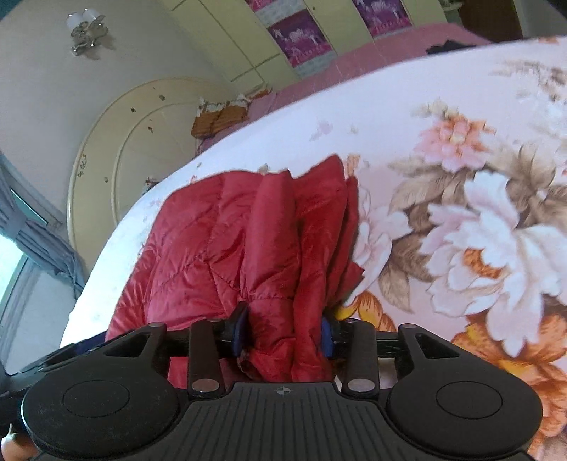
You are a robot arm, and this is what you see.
Which has more distance from the camera: pixel column 139, row 162 or pixel column 82, row 228?
=> pixel column 139, row 162
Looking at this photo, what's the depth of pixel column 383, row 325 (m)?
=> 0.157
How far off is pixel column 375, row 289 from pixel column 82, row 228 (m)?
=> 1.115
How far does the camera sit from pixel column 375, row 289 (m)?
=> 0.176
What depth would a depth sensor at the camera report for pixel column 494, row 391 (m)?
=> 0.045
What's the z-distance of pixel column 335, row 47 from the camera (m)?
=> 1.720
Is pixel column 368, row 279 less than 0.12 m out from the lens?
=> No.
